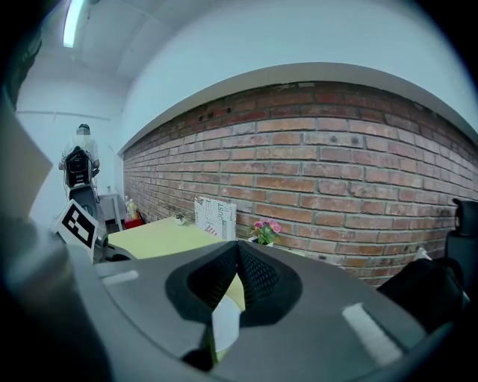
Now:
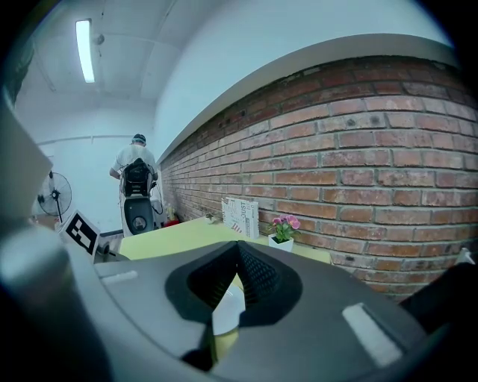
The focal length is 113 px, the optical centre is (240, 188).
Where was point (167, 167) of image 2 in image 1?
[131, 157]
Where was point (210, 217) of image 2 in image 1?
[180, 218]
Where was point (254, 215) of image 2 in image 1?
[232, 218]
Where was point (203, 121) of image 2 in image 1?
[182, 111]
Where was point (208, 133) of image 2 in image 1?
[184, 124]
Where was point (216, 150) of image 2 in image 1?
[192, 144]
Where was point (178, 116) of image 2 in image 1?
[153, 101]
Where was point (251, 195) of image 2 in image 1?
[228, 197]
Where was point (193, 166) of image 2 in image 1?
[162, 158]
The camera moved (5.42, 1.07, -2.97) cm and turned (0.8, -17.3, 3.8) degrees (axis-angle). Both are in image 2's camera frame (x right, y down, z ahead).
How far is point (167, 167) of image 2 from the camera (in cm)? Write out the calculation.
Same point in image 1: (131, 157)
Lens distortion: too large to triangulate
Estimated depth ≈ 167.8 cm
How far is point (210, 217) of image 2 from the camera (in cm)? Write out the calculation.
Same point in image 1: (180, 218)
Lens distortion: too large to triangulate
Estimated depth ≈ 68.0 cm
